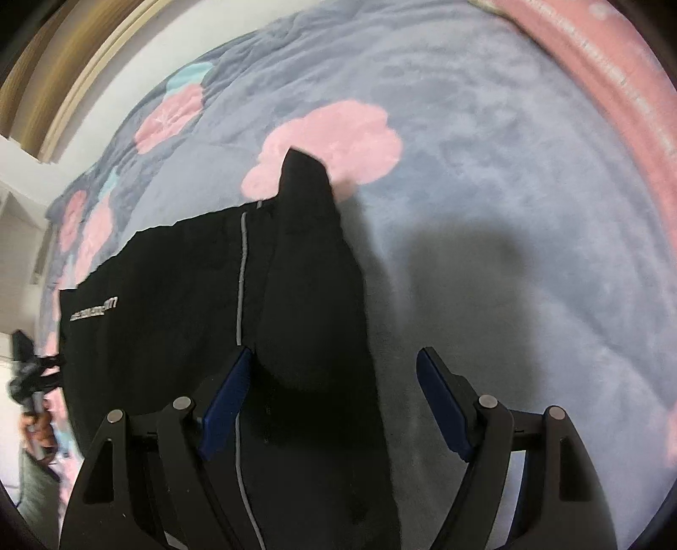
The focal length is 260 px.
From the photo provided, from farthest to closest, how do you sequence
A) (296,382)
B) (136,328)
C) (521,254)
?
(136,328) > (521,254) > (296,382)

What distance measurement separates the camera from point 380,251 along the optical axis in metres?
0.188

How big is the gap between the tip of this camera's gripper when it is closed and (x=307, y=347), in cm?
1.7

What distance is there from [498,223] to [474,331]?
0.081 meters

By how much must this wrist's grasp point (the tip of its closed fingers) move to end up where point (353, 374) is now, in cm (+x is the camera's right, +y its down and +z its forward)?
(0.8, 1.3, 0.6)

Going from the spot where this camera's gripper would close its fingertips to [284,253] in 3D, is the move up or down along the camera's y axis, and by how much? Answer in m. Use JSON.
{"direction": "up", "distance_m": 0.054}

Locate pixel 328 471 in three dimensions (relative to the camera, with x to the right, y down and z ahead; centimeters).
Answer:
(-0.4, 9.7, 11.0)

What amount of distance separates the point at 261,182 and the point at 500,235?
0.735ft

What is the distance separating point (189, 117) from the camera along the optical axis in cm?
37.3

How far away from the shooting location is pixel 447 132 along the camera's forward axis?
0.193 m

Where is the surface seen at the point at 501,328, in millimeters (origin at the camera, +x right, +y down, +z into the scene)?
(107, 30, 146)

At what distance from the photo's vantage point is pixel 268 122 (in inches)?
10.86

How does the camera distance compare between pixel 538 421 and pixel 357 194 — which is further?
pixel 357 194

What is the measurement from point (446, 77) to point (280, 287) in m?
0.284

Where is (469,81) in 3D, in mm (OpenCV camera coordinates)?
(145, -221, 196)

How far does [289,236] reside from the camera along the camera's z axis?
6.46 inches

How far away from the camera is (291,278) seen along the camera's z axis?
0.149 metres

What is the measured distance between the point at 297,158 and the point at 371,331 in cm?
14.5

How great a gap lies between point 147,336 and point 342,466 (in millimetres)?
179

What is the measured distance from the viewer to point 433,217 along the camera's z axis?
181 mm

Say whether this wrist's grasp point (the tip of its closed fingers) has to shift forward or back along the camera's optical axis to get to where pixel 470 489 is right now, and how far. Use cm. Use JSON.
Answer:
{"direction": "back", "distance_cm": 8.8}

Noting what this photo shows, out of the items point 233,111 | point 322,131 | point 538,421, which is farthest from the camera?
point 233,111

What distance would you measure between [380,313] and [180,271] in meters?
0.169

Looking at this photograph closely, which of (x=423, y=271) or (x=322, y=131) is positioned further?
(x=322, y=131)

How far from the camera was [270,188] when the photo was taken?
240mm

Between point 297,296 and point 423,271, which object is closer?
point 297,296

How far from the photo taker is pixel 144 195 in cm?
34.7
